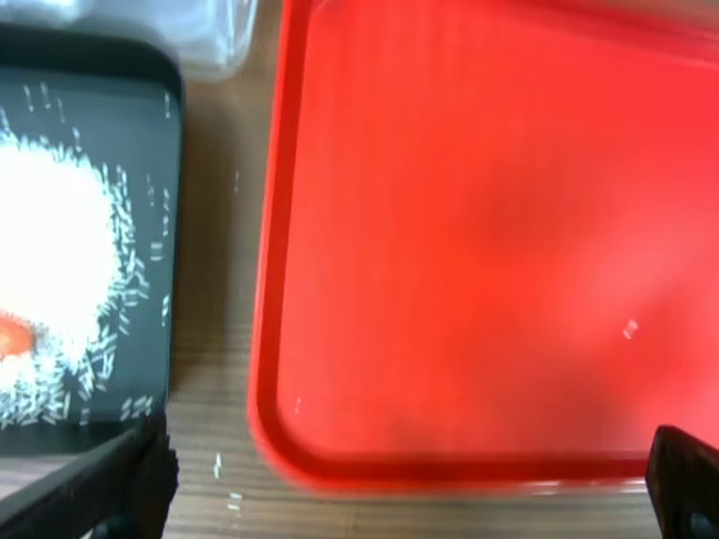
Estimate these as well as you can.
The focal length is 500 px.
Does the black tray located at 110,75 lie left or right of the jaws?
The answer is left.
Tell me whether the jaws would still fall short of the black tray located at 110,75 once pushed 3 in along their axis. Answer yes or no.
Yes
